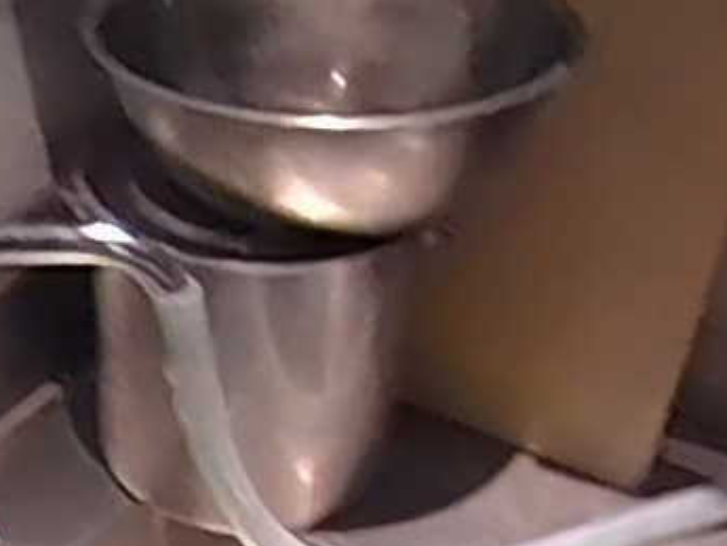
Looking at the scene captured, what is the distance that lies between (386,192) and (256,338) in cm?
14.6

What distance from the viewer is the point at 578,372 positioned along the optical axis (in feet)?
3.748

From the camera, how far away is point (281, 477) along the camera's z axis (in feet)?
3.500

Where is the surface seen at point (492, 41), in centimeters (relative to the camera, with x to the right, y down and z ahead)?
(8.8, -16.2, 98.0)

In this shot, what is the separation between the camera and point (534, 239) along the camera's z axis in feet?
3.589

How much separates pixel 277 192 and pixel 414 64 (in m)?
0.172

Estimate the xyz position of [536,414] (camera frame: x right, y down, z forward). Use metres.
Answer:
(0.144, 0.120, 1.156)

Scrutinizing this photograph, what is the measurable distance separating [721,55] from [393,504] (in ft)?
1.554

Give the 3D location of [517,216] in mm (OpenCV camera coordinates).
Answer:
(119, -43, 1089)

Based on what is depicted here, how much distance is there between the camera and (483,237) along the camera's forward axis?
3.579 ft

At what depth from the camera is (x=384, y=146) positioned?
935 millimetres

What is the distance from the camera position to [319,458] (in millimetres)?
1088

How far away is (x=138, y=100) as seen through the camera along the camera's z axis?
908 mm

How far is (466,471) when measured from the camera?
1164mm

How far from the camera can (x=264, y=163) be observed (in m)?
0.898
